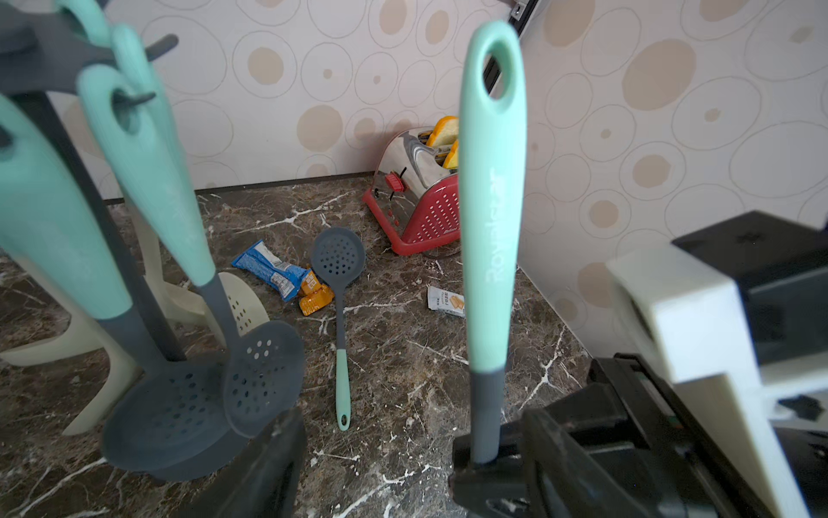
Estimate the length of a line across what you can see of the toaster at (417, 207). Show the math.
Real size ≈ 23.6 cm
Edges: (392, 138), (433, 248)
Apparent size = sqrt((433 - 392)^2 + (248 - 138)^2) = 117 px
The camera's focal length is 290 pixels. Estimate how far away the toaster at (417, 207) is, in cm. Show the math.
Distance = focal length * real size / apparent size = 290 * 23.6 / 117 = 58.5 cm
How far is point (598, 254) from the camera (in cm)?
67.5
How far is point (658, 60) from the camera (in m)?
0.517
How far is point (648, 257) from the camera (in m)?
0.095
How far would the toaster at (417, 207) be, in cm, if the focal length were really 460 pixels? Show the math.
Distance = focal length * real size / apparent size = 460 * 23.6 / 117 = 92.8 cm
